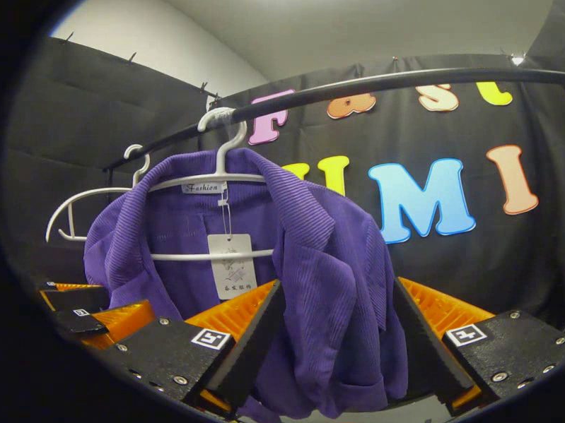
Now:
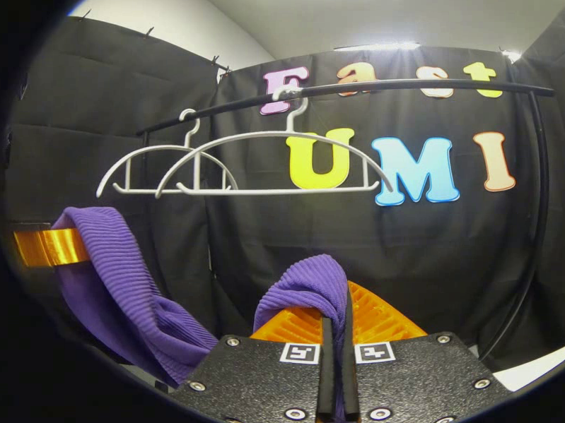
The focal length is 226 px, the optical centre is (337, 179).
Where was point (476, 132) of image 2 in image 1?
[490, 147]
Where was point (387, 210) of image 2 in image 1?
[390, 249]
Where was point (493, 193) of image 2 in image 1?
[513, 217]
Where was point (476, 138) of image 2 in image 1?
[489, 154]
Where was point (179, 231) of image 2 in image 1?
hidden
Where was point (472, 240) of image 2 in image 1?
[491, 274]
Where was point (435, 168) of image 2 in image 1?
[445, 194]
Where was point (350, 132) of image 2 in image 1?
[344, 160]
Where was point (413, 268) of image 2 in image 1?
hidden
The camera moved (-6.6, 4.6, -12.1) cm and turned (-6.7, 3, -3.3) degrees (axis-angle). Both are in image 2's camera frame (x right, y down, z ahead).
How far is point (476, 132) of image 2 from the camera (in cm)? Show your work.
Match in image 1: (490, 147)
Lens distortion: too large to triangulate
Estimated depth ≈ 84.4 cm
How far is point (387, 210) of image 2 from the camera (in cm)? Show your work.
Match in image 1: (390, 249)
Lens distortion: too large to triangulate
Estimated depth ≈ 83.8 cm
